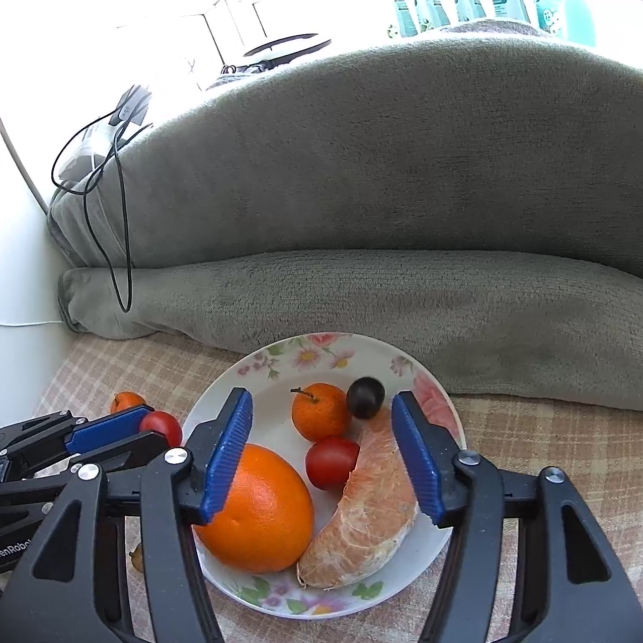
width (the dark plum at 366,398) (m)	0.02
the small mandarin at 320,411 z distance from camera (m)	0.17
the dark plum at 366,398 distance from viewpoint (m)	0.16
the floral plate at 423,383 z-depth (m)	0.17
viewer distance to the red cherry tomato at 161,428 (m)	0.14
